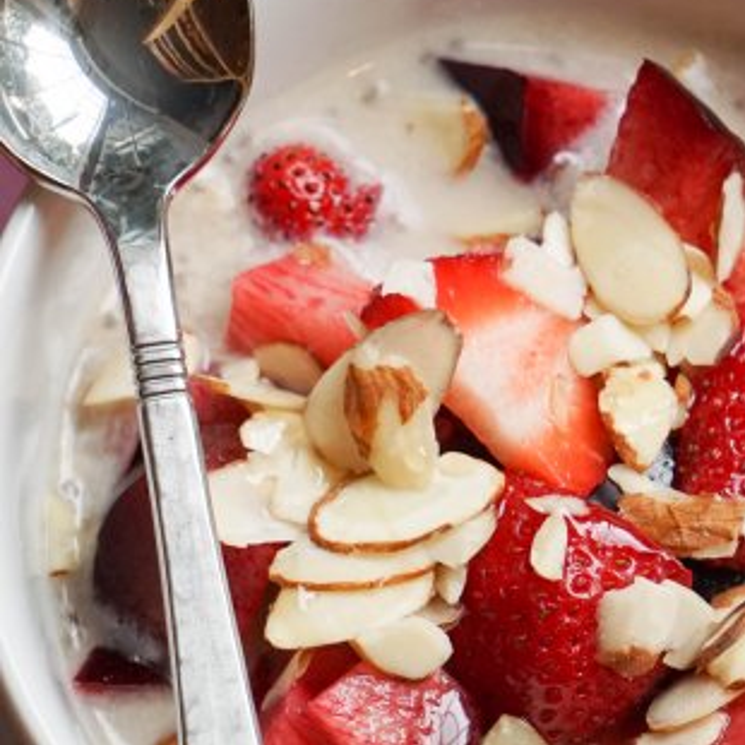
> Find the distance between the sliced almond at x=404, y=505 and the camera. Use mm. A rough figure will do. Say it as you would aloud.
Three hundred ninety-five millimetres.
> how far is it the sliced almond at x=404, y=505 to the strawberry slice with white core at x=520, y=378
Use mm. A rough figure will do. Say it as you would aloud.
Eighteen millimetres.
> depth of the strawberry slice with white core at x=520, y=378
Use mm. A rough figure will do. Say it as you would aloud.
Four hundred four millimetres.
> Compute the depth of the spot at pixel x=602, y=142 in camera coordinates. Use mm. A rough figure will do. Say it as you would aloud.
Four hundred twenty-three millimetres.
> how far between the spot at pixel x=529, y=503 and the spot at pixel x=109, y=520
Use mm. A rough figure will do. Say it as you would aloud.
Forty-five millimetres.
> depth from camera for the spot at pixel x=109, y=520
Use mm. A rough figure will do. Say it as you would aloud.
Four hundred seven millimetres.
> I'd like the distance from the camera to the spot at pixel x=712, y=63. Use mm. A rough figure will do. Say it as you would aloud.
Four hundred thirty millimetres.
